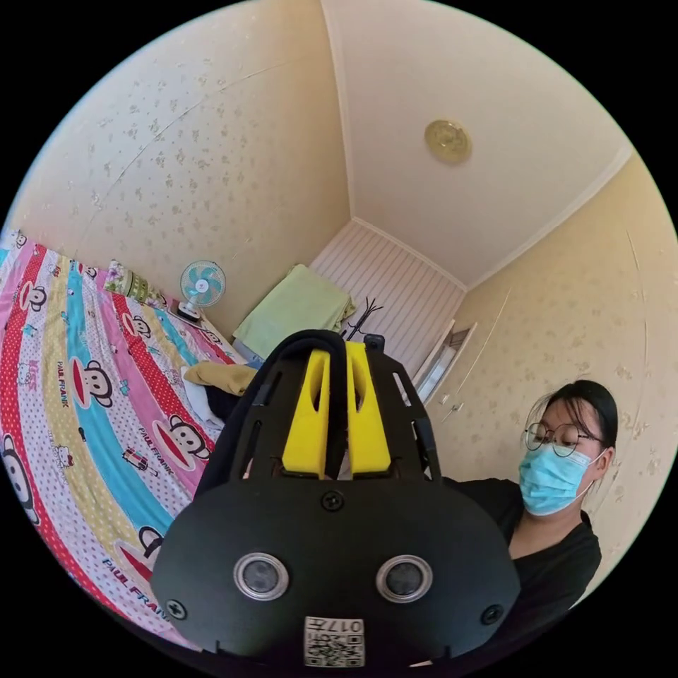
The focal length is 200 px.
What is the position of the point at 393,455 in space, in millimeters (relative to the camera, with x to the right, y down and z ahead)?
(19, 39, 64)

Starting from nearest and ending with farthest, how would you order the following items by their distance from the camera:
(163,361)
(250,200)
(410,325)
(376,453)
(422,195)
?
(376,453), (163,361), (250,200), (422,195), (410,325)

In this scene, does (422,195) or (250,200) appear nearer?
(250,200)

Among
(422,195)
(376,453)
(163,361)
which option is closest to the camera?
(376,453)

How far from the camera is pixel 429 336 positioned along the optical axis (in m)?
2.504

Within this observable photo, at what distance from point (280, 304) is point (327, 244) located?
3.954ft

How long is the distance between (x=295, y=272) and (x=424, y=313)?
1.784 metres

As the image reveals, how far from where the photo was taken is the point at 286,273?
2.372 meters

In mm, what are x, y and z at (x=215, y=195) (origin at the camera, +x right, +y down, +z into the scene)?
(-911, -1084, 1008)

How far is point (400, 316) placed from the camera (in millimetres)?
2545

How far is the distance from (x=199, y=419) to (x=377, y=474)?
781 mm

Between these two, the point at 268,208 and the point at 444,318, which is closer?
the point at 268,208

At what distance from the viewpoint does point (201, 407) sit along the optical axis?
611mm

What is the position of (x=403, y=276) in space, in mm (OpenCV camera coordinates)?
(870, -997, 2637)

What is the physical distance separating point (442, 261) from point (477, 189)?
4.235 feet

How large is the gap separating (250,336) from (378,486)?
242.6 centimetres

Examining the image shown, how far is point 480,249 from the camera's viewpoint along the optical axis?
185.7cm

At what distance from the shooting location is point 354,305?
8.273 ft

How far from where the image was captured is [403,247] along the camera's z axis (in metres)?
2.711

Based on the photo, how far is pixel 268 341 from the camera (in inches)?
86.47

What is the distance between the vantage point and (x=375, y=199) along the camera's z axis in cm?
221.3

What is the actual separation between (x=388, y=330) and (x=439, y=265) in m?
1.326

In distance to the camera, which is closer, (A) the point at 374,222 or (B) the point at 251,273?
(B) the point at 251,273
